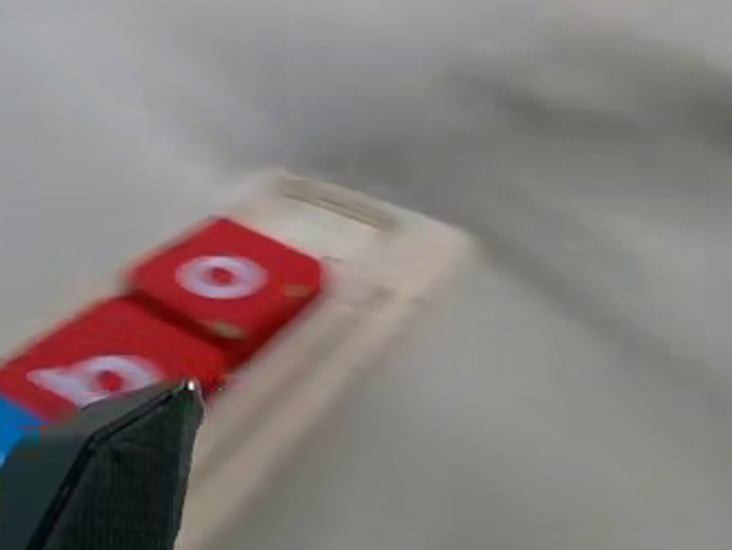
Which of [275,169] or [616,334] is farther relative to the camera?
[275,169]

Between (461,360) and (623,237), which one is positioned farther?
(623,237)

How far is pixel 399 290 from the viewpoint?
21.2 centimetres

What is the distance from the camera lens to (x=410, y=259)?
0.223 m

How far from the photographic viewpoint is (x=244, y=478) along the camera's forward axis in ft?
0.522

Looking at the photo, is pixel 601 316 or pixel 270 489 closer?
pixel 270 489

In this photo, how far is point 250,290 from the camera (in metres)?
0.192

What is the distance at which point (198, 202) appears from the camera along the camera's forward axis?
239mm

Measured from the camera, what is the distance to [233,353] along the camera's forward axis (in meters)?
0.180

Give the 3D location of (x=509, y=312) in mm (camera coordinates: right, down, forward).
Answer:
(35, 9, 209)

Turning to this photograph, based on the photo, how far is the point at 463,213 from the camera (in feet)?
0.799

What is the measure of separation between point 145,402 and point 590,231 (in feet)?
0.570

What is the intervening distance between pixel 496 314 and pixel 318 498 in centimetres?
7.2

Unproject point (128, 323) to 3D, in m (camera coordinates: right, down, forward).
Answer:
(-0.048, 0.010, 0.180)

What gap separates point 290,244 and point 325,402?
2.30 inches

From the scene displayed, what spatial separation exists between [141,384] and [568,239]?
126 millimetres

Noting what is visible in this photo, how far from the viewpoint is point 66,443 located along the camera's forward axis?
0.258ft

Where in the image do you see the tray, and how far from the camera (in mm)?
(362, 233), 232 mm
